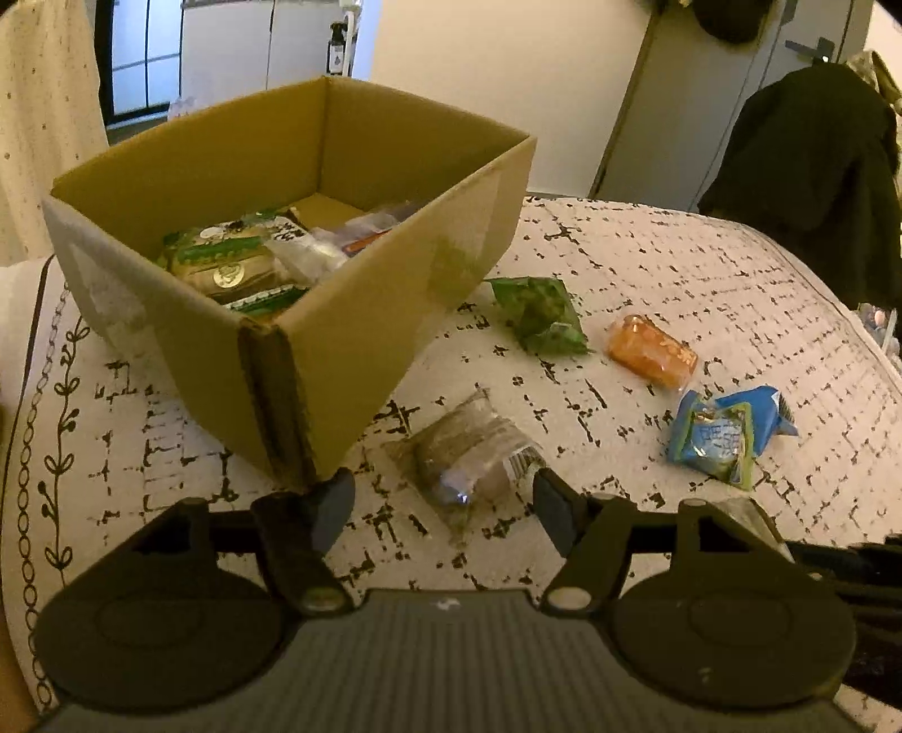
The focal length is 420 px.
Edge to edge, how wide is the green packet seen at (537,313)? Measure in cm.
3.5 centimetres
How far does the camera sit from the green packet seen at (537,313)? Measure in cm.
20.2 centimetres
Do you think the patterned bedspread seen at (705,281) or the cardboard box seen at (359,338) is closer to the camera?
the cardboard box
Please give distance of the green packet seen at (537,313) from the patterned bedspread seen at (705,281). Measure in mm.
233 millimetres
